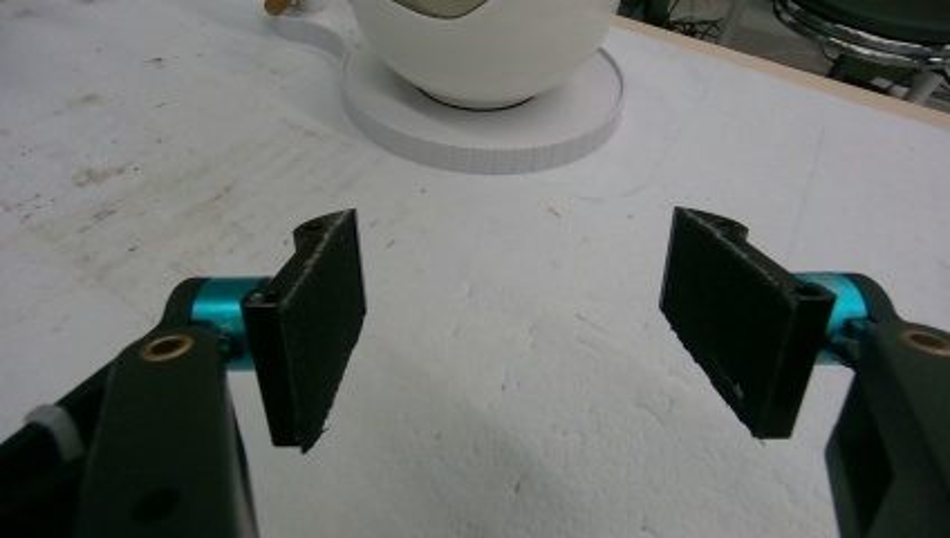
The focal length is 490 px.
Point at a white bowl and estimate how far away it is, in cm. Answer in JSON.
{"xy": [487, 52], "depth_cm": 21.2}
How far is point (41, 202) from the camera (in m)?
0.21
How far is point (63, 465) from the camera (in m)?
0.06
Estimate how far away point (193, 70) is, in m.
0.30
